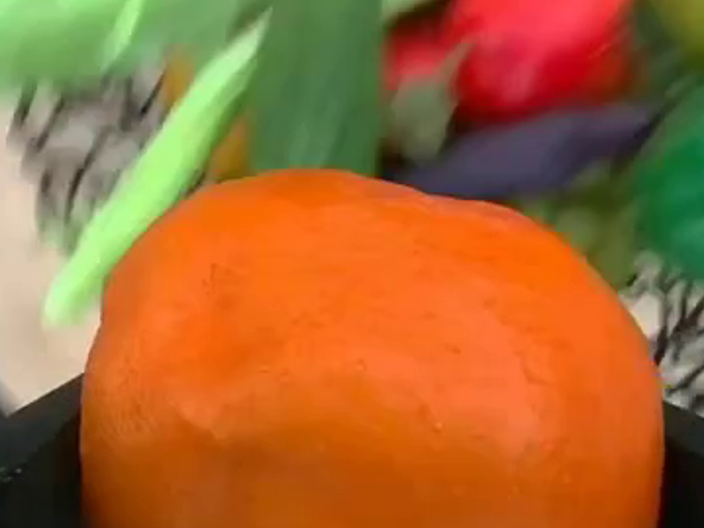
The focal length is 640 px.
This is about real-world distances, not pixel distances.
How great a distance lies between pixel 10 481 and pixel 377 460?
1.48 inches

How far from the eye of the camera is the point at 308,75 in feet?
0.59

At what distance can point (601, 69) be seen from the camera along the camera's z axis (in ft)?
0.71

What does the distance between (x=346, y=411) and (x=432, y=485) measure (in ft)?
0.04

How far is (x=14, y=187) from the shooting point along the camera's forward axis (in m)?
0.34

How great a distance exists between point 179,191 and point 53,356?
0.662 ft

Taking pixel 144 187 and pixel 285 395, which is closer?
pixel 285 395

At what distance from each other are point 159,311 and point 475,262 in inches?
1.45

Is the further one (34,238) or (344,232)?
(34,238)

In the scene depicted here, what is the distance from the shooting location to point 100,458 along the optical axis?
0.07m

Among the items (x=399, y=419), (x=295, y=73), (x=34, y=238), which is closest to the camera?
(x=399, y=419)

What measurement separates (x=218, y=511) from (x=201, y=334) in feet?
0.06

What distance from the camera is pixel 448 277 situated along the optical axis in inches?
2.82

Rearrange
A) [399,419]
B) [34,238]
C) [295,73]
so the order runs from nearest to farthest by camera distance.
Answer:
[399,419] < [295,73] < [34,238]

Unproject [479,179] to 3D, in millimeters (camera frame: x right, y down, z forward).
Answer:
(44, -29, 227)

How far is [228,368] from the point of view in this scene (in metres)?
0.07

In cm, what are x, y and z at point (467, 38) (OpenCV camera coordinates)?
(3.7, -7.3, 21.1)

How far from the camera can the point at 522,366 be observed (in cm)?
6.8

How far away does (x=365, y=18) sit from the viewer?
17.4 centimetres

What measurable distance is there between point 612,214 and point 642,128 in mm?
31

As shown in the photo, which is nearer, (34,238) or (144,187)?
(144,187)

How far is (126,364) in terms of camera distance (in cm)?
7.1

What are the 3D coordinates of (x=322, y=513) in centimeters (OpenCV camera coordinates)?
(-0.3, 2.6, 6.5)
